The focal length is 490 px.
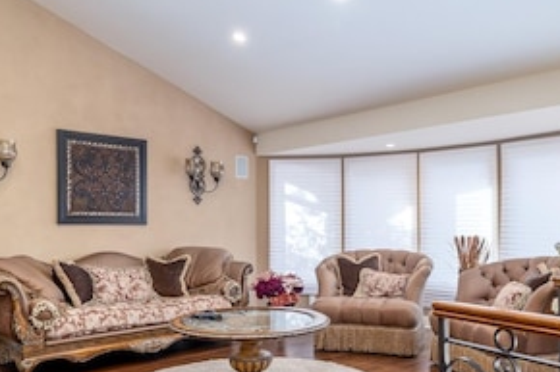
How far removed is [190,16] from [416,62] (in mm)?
2105

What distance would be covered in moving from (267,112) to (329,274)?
2.21 metres

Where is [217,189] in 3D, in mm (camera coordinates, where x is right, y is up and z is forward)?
(-798, -88, 6476)

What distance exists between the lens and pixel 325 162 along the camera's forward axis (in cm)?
680

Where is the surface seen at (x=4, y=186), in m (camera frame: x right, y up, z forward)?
(-2.62, -0.03, 4.87)

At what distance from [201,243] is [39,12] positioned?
3022 millimetres

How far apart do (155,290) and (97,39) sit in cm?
280

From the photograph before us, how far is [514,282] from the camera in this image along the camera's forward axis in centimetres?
409

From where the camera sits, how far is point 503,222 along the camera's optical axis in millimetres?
5379

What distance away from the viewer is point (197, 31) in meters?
4.90

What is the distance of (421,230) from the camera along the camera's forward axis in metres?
6.09

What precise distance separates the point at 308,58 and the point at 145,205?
8.27 ft

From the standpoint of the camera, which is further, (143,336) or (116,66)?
(116,66)

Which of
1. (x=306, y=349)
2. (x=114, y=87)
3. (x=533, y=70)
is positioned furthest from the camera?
(x=114, y=87)

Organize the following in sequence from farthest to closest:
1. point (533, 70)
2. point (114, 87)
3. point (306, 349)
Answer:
point (114, 87)
point (306, 349)
point (533, 70)

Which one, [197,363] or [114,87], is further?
[114,87]

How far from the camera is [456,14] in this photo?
3.73 meters

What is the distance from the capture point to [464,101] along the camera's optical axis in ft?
15.1

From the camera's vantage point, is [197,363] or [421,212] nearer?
[197,363]

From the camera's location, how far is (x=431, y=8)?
3.76 metres

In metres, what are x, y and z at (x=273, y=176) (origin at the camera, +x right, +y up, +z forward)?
(-0.07, 0.10, 6.94)

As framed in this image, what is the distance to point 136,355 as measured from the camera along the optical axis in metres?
4.76

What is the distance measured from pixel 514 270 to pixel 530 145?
1642 mm
